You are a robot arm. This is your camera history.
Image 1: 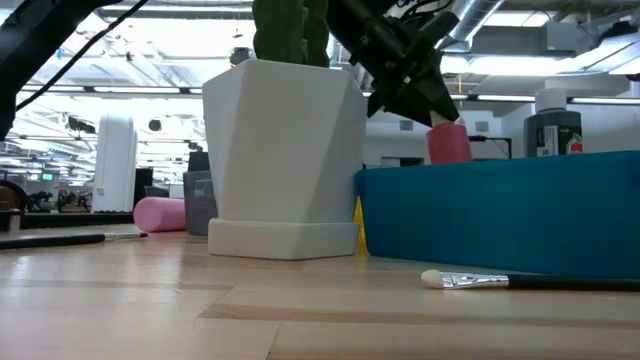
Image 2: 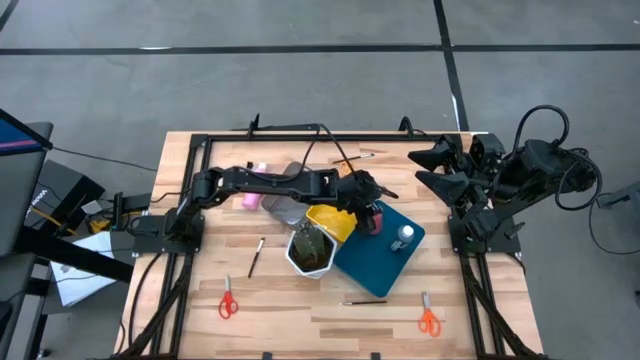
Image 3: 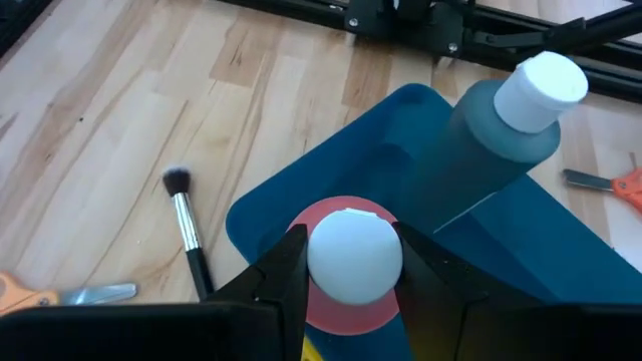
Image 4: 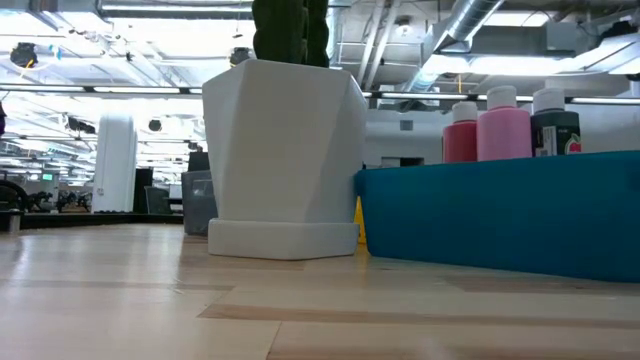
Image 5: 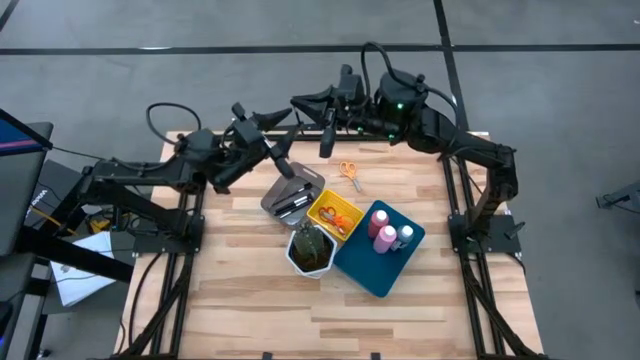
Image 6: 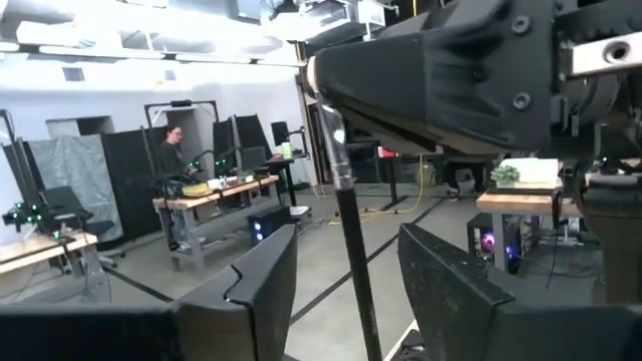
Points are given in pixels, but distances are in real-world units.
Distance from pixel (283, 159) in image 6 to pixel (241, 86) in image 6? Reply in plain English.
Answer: That's roughly 1744 mm.
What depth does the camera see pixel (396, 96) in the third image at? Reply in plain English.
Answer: 253 mm from the camera.
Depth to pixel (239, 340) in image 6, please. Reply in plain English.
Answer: Approximately 51 mm.
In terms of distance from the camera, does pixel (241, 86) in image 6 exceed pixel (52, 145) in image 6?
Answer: Yep.
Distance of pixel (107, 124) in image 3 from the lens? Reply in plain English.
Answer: Somewhere near 282 mm.
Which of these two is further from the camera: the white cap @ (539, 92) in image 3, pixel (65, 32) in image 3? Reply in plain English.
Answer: Pixel (65, 32) in image 3 lies farther out.
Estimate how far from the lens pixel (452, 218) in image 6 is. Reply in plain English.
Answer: Close to 4062 mm.
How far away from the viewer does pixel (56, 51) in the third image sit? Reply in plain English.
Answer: Close to 308 mm.
